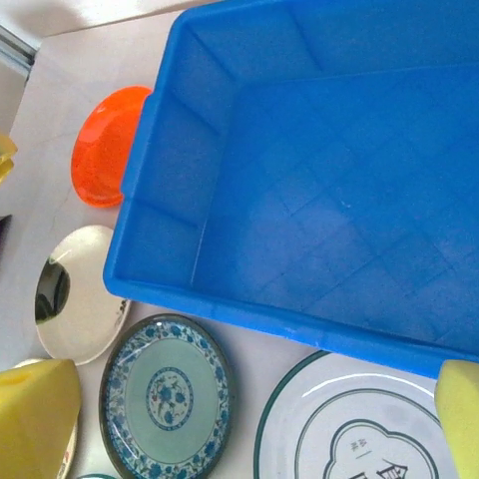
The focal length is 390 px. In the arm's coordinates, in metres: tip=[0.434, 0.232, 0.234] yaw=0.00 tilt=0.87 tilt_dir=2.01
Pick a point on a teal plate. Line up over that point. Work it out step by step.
Teal plate: pixel (167, 400)
Where the gripper would land: (392, 366)
Error right in the image ~ -0.200 m
Error up in the image ~ -0.033 m
Image right, in the arm's axes = (cos(yaw), sin(yaw)) = (cos(0.00), sin(0.00)) = (1.000, 0.000)
Image up, in the arm's axes = (-sin(yaw), cos(yaw)) = (0.000, 1.000)
Move = error right * image right + error up * image up = -0.200 * (1.000, 0.000) + (-0.033) * (0.000, 1.000) = (-0.200, -0.033) m
Goal = tip + move = (0.434, 0.232) + (-0.200, -0.033) = (0.234, 0.199) m
Length of the move = sqrt((-0.200)**2 + (-0.033)**2) = 0.203 m
Lined up before the move (within 0.02 m)? 0.203 >= 0.02, so no
